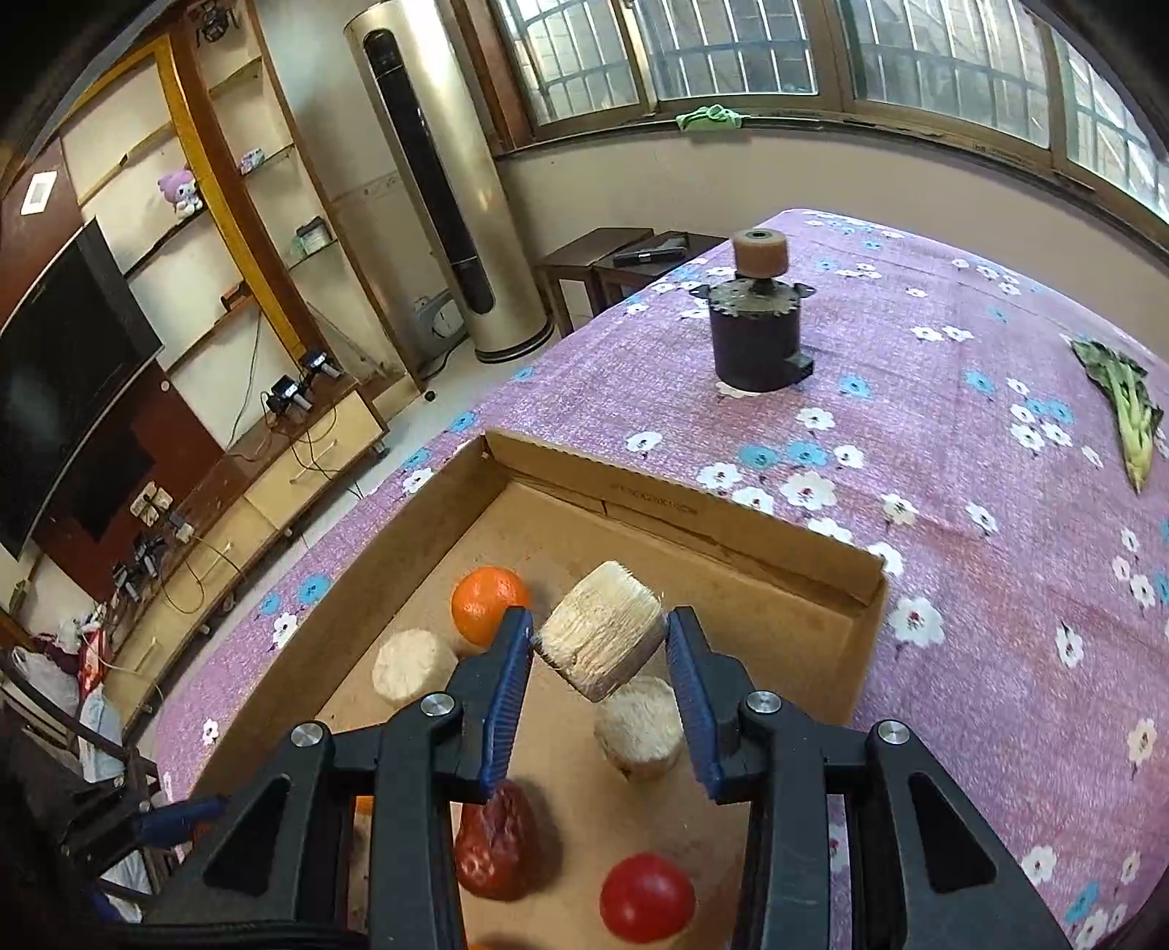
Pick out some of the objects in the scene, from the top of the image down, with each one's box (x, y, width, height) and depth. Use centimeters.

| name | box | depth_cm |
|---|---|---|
| dark wooden stool | [535, 227, 118, 109] | 126.5 |
| dark wooden stool | [593, 231, 133, 76] | 118.2 |
| cardboard box | [194, 431, 692, 519] | 16.6 |
| orange fruit | [451, 566, 79, 81] | 17.5 |
| dried red date | [454, 780, 87, 121] | 10.9 |

